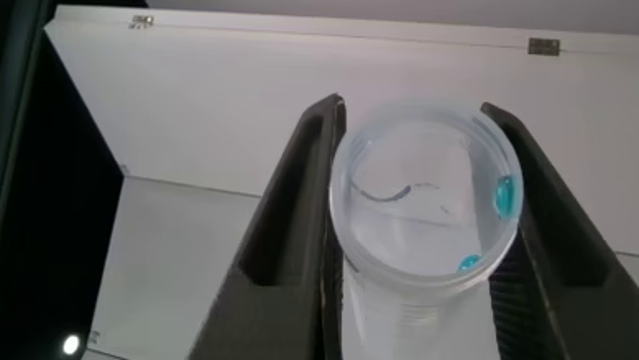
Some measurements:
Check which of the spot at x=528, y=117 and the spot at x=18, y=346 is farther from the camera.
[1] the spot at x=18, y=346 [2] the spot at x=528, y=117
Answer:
[1]
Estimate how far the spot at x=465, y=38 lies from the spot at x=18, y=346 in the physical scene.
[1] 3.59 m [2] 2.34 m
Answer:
[2]
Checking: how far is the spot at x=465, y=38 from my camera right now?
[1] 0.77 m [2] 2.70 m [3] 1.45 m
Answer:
[1]
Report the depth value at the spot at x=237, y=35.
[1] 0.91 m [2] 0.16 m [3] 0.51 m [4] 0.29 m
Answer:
[1]
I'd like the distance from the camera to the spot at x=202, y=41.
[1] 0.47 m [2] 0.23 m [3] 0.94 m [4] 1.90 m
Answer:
[3]
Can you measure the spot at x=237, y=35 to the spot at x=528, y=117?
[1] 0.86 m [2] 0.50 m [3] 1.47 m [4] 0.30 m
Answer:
[2]
